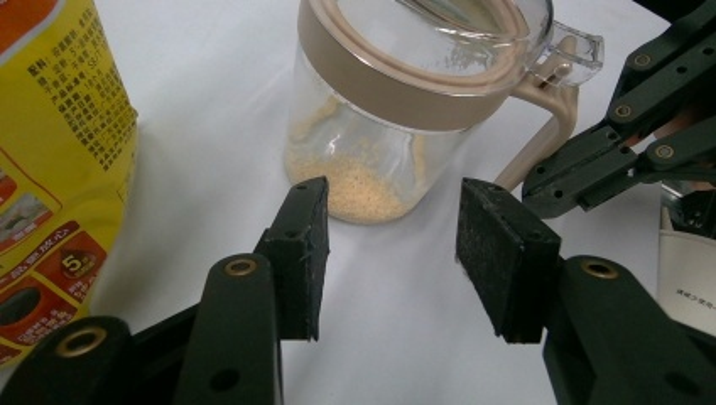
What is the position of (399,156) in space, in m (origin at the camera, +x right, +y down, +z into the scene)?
(0.016, -0.016, 0.132)

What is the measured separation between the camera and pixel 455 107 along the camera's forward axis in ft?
0.352

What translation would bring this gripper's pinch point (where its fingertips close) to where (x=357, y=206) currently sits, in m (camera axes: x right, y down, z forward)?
(-0.010, -0.004, 0.051)

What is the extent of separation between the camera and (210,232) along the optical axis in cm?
16.3

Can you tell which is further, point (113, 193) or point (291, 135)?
point (291, 135)

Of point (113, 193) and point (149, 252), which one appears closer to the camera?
point (113, 193)

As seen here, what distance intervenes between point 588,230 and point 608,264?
0.171m

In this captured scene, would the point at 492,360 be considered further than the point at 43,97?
Yes

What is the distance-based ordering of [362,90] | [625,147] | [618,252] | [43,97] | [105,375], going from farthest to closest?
[618,252], [625,147], [362,90], [43,97], [105,375]

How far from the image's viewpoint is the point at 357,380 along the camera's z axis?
149 mm

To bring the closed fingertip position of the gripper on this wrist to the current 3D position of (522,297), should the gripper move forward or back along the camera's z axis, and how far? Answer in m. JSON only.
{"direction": "back", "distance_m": 0.037}

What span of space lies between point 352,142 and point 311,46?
0.116ft

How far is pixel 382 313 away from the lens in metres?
0.164

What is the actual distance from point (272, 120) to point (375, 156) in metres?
0.088

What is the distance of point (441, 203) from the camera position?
199 millimetres

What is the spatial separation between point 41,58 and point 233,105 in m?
0.119

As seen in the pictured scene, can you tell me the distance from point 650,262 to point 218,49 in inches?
11.25

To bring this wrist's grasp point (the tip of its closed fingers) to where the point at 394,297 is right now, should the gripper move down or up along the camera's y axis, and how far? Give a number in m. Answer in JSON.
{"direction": "down", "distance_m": 0.038}

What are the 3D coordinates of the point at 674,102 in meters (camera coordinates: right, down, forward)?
(0.118, -0.037, 0.135)

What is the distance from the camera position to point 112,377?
51mm

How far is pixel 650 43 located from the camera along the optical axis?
0.140 metres

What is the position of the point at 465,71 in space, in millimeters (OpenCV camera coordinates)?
(32, -38, 106)

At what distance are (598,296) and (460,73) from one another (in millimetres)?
70

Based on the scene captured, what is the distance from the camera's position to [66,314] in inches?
4.82

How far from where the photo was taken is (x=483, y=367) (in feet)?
0.538

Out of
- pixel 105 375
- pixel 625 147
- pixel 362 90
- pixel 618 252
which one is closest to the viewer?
pixel 105 375

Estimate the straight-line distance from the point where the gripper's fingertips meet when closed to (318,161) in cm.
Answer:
4.9
